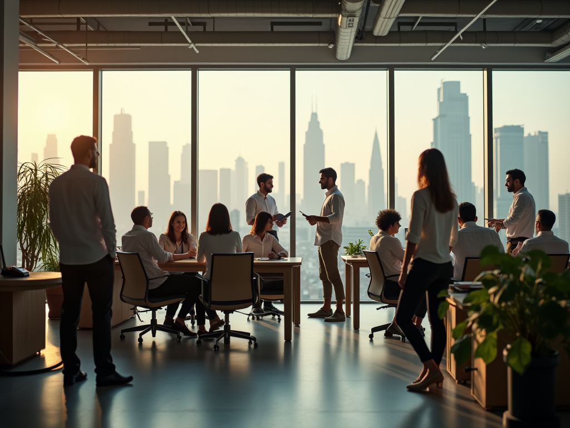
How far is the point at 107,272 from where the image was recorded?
12.7 ft

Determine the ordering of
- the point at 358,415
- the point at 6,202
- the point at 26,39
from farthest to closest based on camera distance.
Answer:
the point at 26,39 > the point at 6,202 > the point at 358,415

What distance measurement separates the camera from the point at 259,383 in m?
4.04

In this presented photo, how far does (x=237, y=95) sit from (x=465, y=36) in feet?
11.5

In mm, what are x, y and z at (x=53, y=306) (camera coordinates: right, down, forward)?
(-2966, 1188, 6699)

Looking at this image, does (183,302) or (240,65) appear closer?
(183,302)

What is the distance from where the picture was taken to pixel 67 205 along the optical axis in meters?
3.83

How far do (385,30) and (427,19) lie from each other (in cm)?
136

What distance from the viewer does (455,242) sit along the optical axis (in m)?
3.84

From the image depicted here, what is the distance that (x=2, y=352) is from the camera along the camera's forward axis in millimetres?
4398

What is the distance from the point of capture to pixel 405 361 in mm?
4707

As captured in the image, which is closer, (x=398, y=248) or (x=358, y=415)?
(x=358, y=415)

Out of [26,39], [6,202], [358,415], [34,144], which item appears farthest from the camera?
[34,144]

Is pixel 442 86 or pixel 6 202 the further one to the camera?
pixel 442 86

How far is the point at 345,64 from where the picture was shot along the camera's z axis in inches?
322

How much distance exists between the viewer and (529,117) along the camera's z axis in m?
8.30

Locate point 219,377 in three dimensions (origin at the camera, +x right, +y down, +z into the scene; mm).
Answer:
(-532, 1313, 4215)

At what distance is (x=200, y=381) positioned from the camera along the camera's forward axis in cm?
411

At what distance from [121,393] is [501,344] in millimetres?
2658

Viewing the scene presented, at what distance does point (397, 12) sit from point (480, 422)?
4691 millimetres

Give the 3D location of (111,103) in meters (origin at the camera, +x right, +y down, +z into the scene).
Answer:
(-2.79, -1.77, 8.40)

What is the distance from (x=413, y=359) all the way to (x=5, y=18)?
5162 millimetres

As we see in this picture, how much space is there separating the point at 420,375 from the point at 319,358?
1.16 meters
